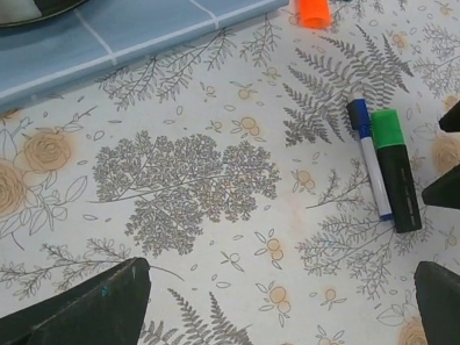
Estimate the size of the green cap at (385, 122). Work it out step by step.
True span ~ 3.1 cm
Edges: (383, 109), (389, 145)
Apparent span = sqrt((389 - 383)**2 + (145 - 109)**2) = 36 px
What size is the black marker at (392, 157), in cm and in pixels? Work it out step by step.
True span ~ 10.4 cm
Edges: (381, 110), (411, 230)
Apparent span = sqrt((411 - 381)**2 + (230 - 110)**2) = 124 px
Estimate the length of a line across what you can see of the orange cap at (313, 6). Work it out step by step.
True span ~ 2.6 cm
Edges: (299, 10), (328, 4)
Apparent span = sqrt((328 - 299)**2 + (10 - 4)**2) = 30 px
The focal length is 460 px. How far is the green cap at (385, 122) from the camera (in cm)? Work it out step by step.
Depth = focal length * true span / apparent span = 460 * 3.1 / 36 = 39.6 cm
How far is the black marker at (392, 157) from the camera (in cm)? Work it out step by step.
Depth = focal length * true span / apparent span = 460 * 10.4 / 124 = 38.6 cm
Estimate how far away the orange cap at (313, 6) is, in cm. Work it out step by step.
Depth = focal length * true span / apparent span = 460 * 2.6 / 30 = 39.9 cm
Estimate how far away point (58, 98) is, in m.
0.30
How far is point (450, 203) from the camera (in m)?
0.32
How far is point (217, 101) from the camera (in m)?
0.35
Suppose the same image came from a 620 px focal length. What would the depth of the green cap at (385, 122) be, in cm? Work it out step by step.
Depth = focal length * true span / apparent span = 620 * 3.1 / 36 = 53.4 cm
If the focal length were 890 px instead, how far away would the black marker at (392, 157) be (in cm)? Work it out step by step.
Depth = focal length * true span / apparent span = 890 * 10.4 / 124 = 74.6 cm
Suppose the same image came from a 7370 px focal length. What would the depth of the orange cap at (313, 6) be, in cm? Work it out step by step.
Depth = focal length * true span / apparent span = 7370 * 2.6 / 30 = 638.7 cm
